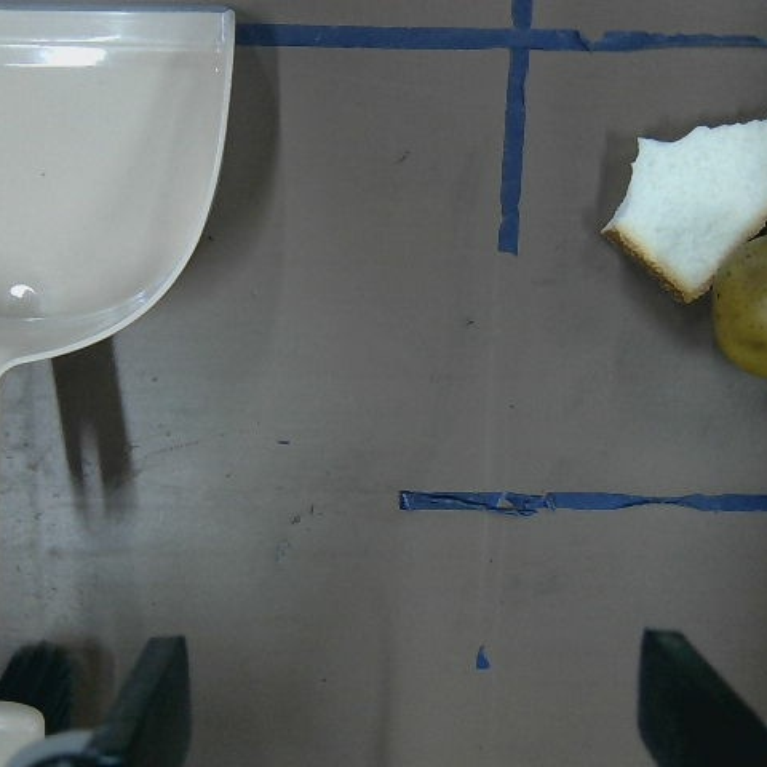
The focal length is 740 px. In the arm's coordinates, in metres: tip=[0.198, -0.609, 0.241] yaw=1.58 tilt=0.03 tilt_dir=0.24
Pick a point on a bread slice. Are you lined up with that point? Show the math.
Bread slice: pixel (705, 190)
Spot straight below the gripper: (374, 437)
Gap right in the picture ≈ 0.166 m
Gap up in the picture ≈ 0.125 m
Picture right, in the arm's axes = (cos(yaw), sin(yaw)) = (cos(1.58), sin(1.58)) = (-0.009, 1.000)
Picture up, in the arm's axes = (-sin(yaw), cos(yaw)) = (-1.000, -0.009)
Move = gap right · picture right + gap up · picture up = 0.166 · (-0.009, 1.000) + 0.125 · (-1.000, -0.009) = (-0.126, 0.165) m
New position = tip + move = (0.198, -0.609) + (-0.126, 0.165) = (0.072, -0.444) m
Length of the move = √((-0.126)² + 0.165²) = 0.208 m
Lined up (within 0.02 m)? 0.208 ≥ 0.02, so no
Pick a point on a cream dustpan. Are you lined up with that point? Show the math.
Cream dustpan: pixel (29, 151)
Spot straight below the gripper: (374, 437)
Gap right in the picture ≈ -0.172 m
Gap up in the picture ≈ 0.153 m
Picture right, in the arm's axes = (cos(yaw), sin(yaw)) = (cos(1.58), sin(1.58)) = (-0.009, 1.000)
Picture up, in the arm's axes = (-sin(yaw), cos(yaw)) = (-1.000, -0.009)
Move = gap right · picture right + gap up · picture up = -0.172 · (-0.009, 1.000) + 0.153 · (-1.000, -0.009) = (-0.151, -0.173) m
New position = tip + move = (0.198, -0.609) + (-0.151, -0.173) = (0.047, -0.782) m
Length of the move = √((-0.151)² + (-0.173)²) = 0.230 m
Lined up (within 0.02 m)? 0.230 ≥ 0.02, so no
